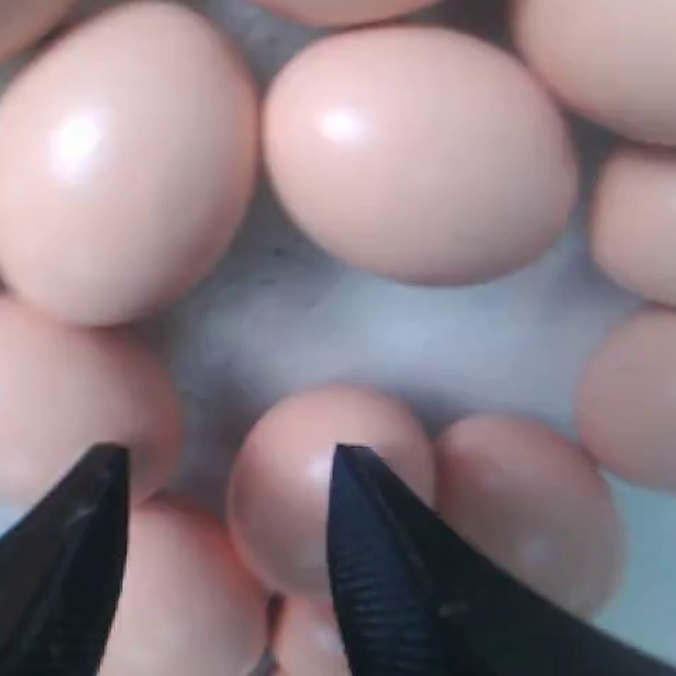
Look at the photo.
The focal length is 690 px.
1. what's the in-plane offset to the brown egg at 421,154 from the tool tip's line
Right by 1.1 inches / up by 2.3 inches.
